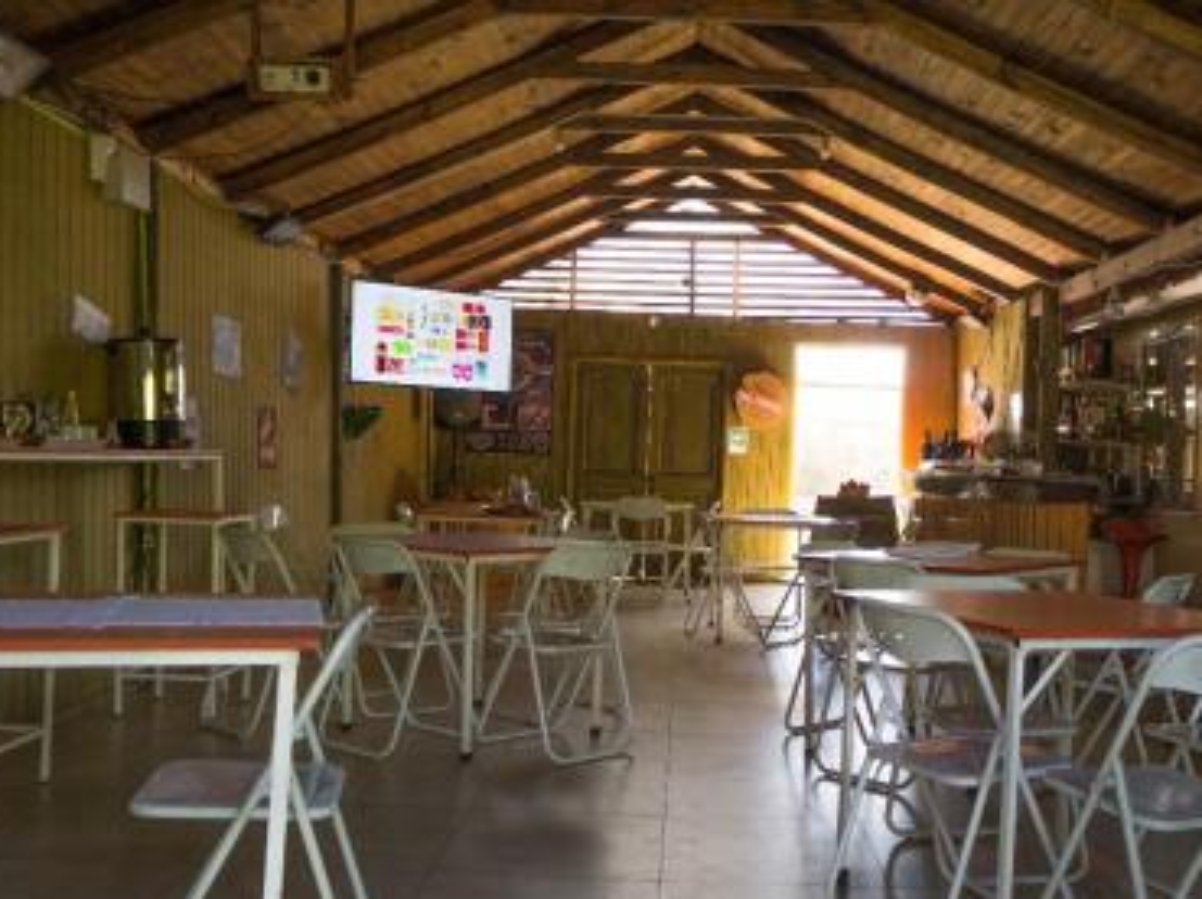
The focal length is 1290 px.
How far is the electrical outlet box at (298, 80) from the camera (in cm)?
498.0
